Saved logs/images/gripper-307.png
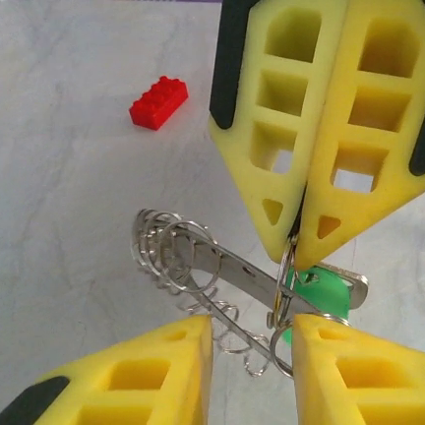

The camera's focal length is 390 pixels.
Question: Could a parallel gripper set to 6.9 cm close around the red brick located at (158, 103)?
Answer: Yes.

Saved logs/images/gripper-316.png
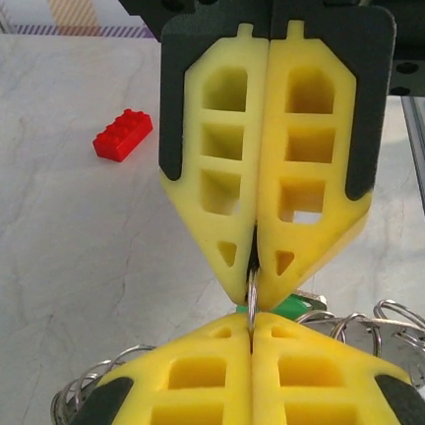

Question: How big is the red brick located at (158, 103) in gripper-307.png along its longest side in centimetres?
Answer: Approximately 6.8 cm.

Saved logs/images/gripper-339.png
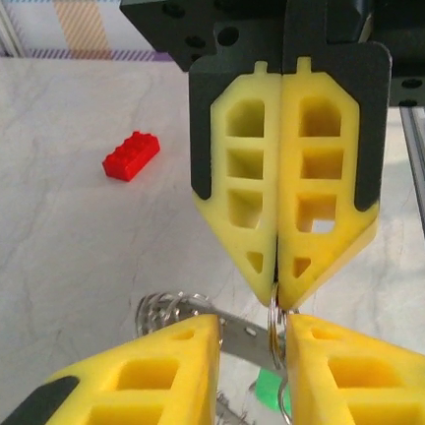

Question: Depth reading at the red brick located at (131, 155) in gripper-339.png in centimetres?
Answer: Approximately 41.9 cm.

